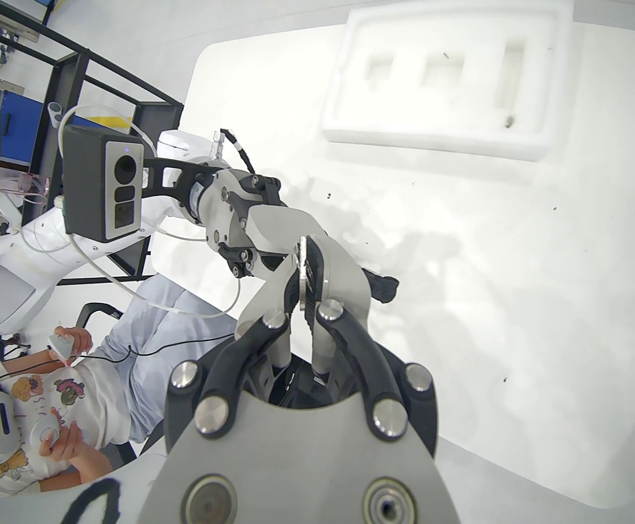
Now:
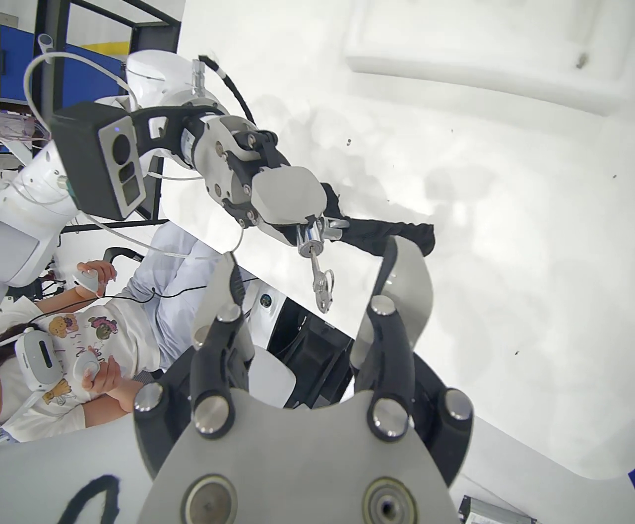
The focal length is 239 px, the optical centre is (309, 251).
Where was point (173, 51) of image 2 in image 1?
[176, 128]
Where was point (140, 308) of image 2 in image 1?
[113, 369]
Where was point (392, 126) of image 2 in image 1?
[364, 183]
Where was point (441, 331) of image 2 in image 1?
[429, 367]
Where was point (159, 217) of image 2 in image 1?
[144, 273]
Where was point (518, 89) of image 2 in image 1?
[461, 149]
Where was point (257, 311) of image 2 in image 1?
hidden
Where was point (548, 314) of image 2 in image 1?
[525, 339]
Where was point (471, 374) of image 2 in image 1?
[464, 412]
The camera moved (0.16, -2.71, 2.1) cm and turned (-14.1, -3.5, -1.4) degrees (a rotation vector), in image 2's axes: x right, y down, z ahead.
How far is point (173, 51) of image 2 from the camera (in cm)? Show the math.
Same point in image 1: (176, 128)
Lens distortion: too large to triangulate
Depth ~ 78.2 cm
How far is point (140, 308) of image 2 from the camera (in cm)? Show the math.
Same point in image 1: (113, 369)
Lens distortion: too large to triangulate
Depth ~ 79.8 cm
